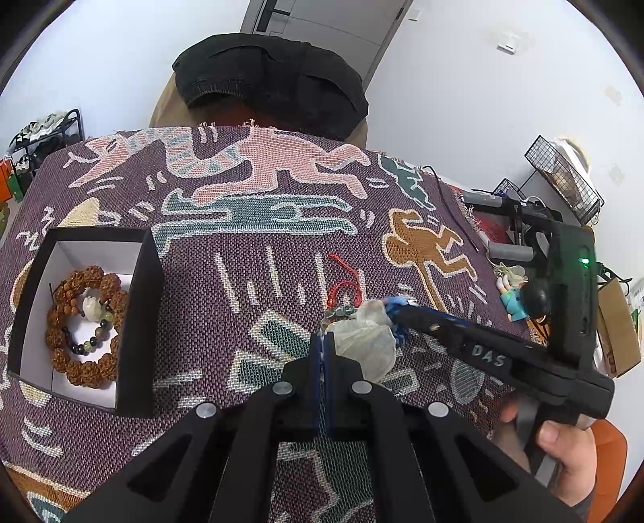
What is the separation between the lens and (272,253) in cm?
22.8

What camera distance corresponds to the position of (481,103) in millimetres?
655

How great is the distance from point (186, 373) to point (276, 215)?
0.588ft

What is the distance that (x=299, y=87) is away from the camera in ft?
1.410

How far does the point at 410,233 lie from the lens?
321 millimetres

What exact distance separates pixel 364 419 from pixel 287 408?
0.086 ft

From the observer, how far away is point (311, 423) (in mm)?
69

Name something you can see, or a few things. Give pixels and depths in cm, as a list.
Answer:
- pale sheer pouch [364,341]: 14.7 cm

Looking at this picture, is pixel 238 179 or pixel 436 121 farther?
pixel 436 121

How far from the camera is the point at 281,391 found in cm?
7.8

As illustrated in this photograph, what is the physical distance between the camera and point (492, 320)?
0.953 ft

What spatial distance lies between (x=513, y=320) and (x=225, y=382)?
404 mm

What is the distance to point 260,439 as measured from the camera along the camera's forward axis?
0.183 ft

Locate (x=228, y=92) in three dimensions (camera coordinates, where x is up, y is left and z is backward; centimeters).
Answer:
(34.5, 17.8, -34.6)

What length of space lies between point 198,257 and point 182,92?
38.4 centimetres

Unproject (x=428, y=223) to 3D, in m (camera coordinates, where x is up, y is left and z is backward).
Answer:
(0.083, -0.169, -0.361)

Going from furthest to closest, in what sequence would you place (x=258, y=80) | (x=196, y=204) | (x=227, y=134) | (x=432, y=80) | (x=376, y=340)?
(x=432, y=80), (x=258, y=80), (x=227, y=134), (x=196, y=204), (x=376, y=340)

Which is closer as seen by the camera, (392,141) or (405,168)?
(405,168)
